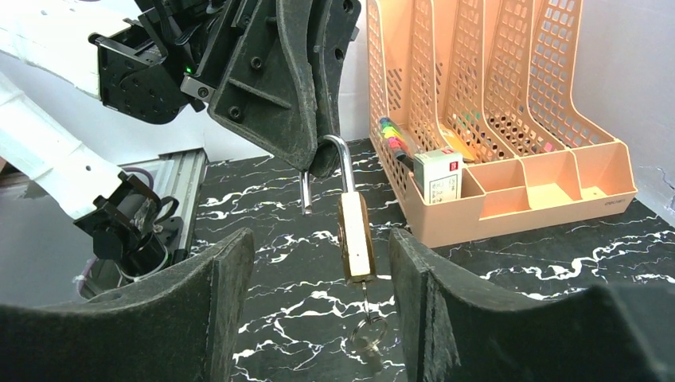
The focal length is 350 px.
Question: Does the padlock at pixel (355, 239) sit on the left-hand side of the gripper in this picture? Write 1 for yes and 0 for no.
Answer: 0

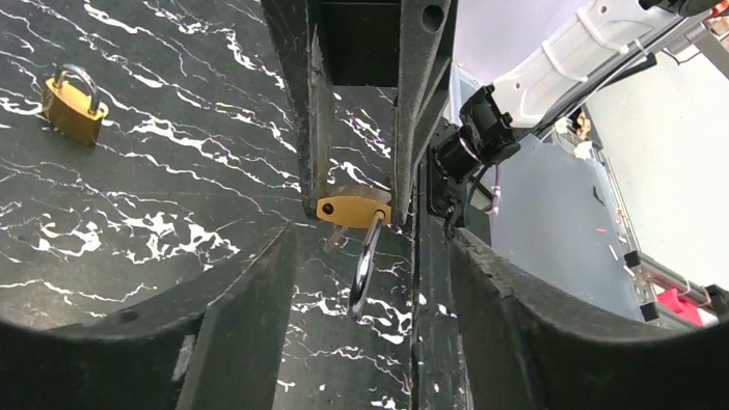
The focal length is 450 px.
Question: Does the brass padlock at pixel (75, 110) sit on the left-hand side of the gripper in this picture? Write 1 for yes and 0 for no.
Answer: 1

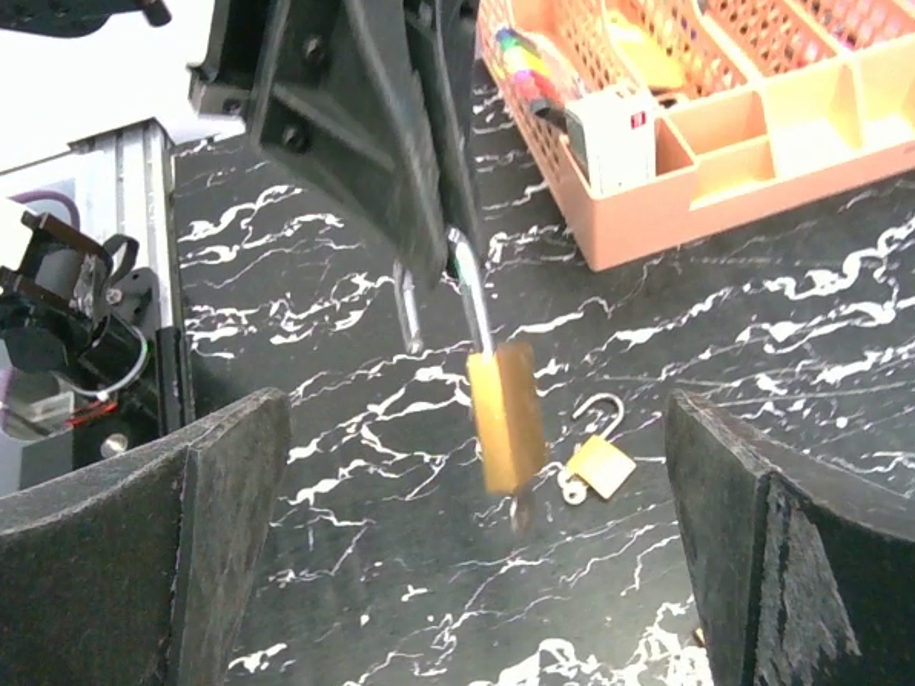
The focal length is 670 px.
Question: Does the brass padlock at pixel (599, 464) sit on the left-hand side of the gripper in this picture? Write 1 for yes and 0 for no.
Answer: 0

